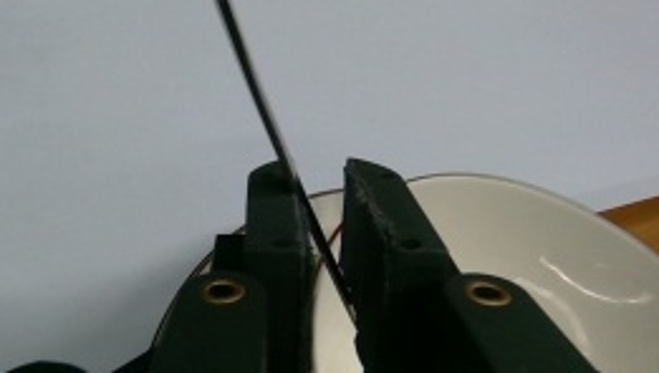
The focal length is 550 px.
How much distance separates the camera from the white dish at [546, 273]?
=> ~16.5 cm
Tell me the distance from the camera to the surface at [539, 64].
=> ~39.4 cm
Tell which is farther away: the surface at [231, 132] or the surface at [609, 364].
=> The surface at [231, 132]
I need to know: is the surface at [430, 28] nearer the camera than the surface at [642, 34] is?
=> Yes
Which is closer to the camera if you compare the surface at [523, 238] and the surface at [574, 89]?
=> The surface at [523, 238]
